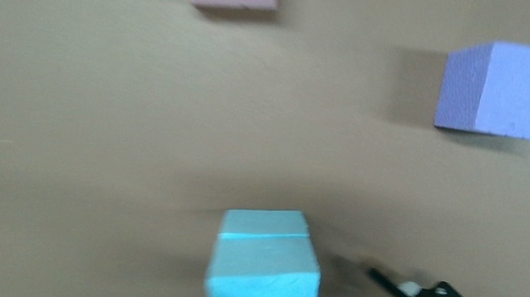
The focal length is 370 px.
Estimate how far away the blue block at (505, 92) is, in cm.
23.7
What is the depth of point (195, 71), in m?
0.283
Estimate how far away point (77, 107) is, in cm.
28.3
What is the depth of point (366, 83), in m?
0.293
